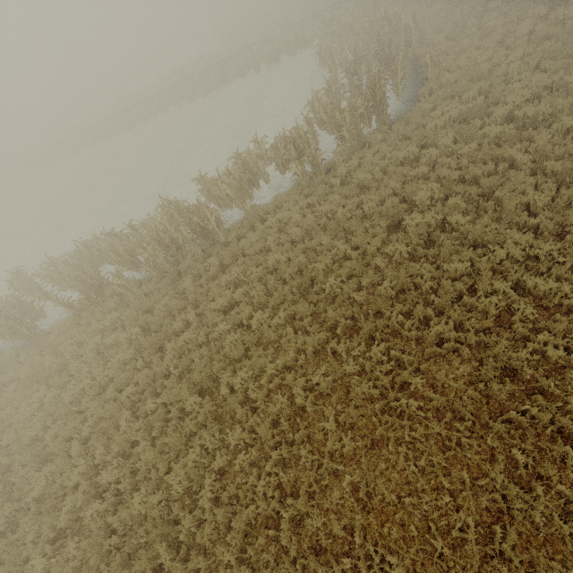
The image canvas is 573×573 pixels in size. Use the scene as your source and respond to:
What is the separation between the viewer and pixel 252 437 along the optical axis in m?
6.79

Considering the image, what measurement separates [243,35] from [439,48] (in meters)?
27.2

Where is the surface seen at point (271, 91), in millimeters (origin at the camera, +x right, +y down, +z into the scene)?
(-1178, -15527, 22844)

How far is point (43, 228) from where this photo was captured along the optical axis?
82.6 feet

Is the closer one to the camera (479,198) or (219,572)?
(219,572)

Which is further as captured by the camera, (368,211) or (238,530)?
(368,211)

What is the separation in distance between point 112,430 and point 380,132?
15.3 metres

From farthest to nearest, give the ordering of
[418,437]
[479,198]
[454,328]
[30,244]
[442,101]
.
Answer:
[30,244] → [442,101] → [479,198] → [454,328] → [418,437]

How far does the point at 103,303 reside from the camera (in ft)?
41.8

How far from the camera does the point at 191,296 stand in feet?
35.3

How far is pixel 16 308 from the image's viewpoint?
1374cm

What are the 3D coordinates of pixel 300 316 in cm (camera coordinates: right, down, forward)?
(43, 93, 884)

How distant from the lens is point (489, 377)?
5840mm

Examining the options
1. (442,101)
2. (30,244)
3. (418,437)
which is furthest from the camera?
(30,244)

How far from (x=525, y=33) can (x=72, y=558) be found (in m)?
24.3

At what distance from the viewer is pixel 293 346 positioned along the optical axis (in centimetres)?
799

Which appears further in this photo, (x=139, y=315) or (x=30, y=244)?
(x=30, y=244)

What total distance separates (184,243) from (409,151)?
10061 mm

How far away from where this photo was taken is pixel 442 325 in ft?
22.2

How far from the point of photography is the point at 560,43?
423 inches

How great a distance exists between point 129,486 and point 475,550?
779cm

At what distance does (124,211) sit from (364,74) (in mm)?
17606
